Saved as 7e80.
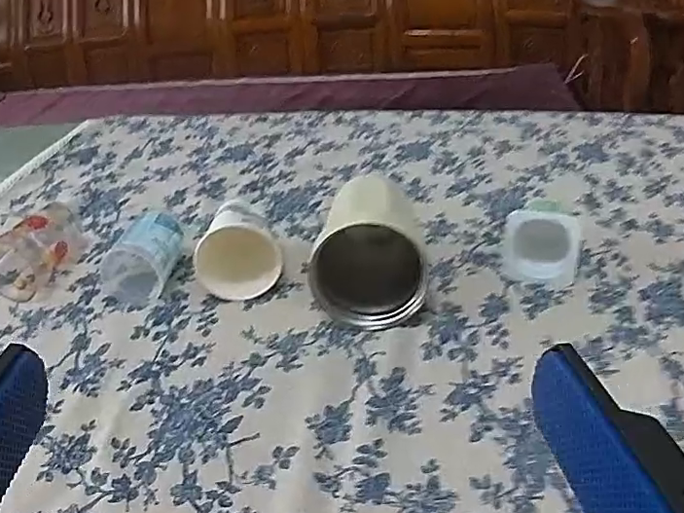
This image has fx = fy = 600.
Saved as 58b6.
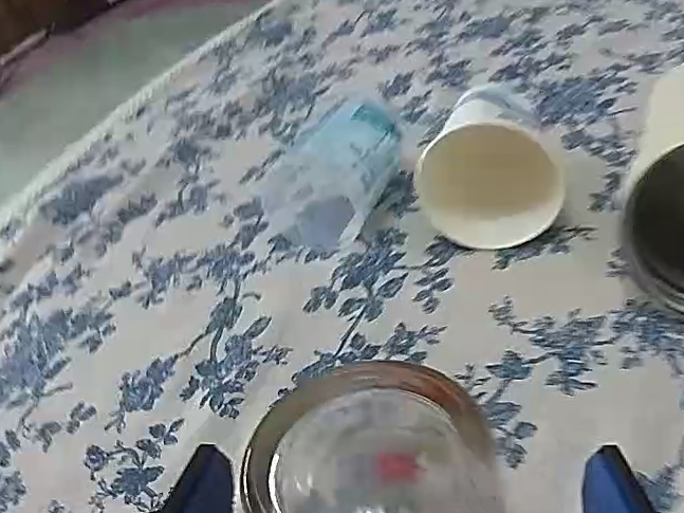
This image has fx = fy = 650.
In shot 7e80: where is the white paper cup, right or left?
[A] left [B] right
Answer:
[A] left
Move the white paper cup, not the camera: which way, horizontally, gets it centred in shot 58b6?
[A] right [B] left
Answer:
[B] left
